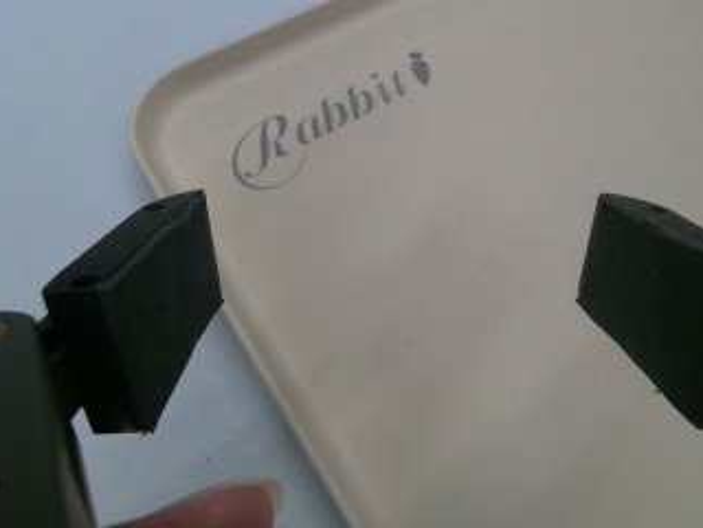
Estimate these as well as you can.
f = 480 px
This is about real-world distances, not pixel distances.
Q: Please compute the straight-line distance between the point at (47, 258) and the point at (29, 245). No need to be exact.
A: That's roughly 1 cm.
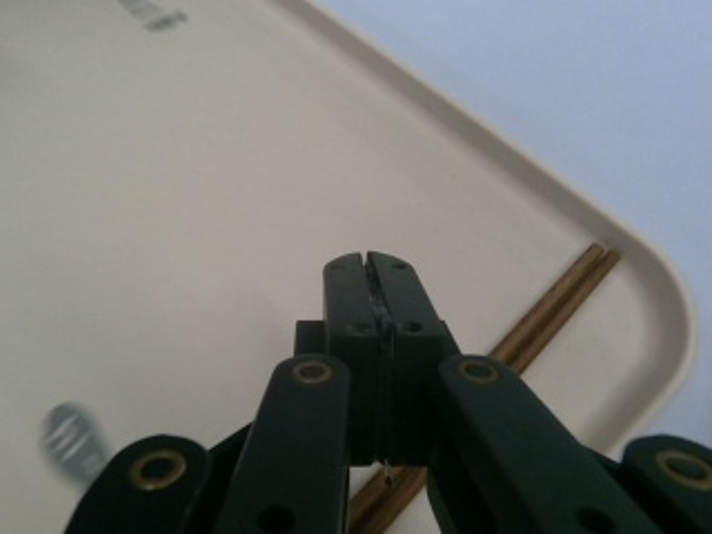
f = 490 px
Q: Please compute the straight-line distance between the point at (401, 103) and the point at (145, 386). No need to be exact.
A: That's roughly 15 cm.
